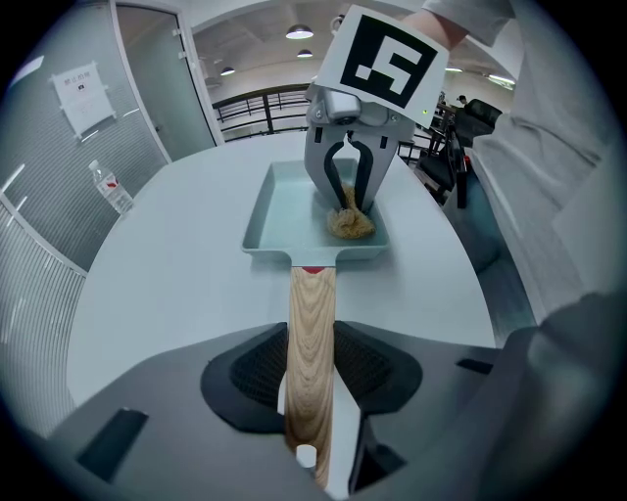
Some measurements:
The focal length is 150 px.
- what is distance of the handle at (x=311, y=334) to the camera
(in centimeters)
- 10.1 cm
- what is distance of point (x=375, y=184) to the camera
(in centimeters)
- 15.2 cm
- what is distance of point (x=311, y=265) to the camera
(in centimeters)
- 11.8 cm
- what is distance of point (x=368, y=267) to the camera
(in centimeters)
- 16.1 cm
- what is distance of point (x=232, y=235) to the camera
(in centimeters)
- 19.6 cm
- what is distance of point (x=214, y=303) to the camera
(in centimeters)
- 14.3 cm
